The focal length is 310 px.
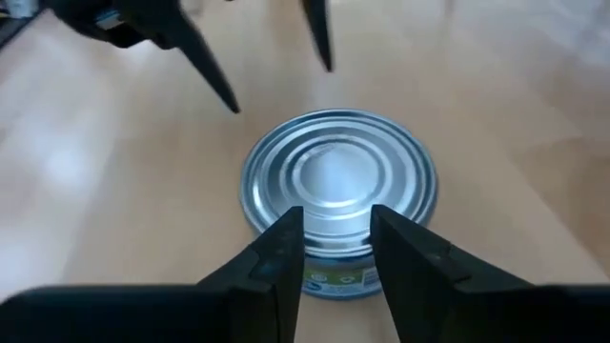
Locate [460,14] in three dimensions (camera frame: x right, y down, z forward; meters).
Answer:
(0.124, -0.126, 0.248)

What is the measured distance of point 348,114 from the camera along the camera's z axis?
153 mm

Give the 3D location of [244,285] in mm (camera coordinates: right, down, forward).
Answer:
(-11, 21, 59)

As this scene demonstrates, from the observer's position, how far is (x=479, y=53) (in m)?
0.214

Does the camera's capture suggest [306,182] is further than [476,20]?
No

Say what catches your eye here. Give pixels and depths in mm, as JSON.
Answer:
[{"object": "tin", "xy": [338, 186], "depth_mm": 131}]

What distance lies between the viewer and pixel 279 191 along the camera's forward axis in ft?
0.432

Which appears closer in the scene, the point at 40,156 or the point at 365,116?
the point at 365,116

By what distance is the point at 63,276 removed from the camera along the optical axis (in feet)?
0.458

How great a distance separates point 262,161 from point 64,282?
0.103 metres

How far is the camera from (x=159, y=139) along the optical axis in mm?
190

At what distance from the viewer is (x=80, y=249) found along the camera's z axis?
0.148 metres

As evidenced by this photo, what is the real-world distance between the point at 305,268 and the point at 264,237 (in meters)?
0.042

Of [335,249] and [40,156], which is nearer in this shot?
[335,249]

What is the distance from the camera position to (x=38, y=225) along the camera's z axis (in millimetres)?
158

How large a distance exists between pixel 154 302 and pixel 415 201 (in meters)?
0.105

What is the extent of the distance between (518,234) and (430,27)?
177 mm

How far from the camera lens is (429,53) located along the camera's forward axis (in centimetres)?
21.9
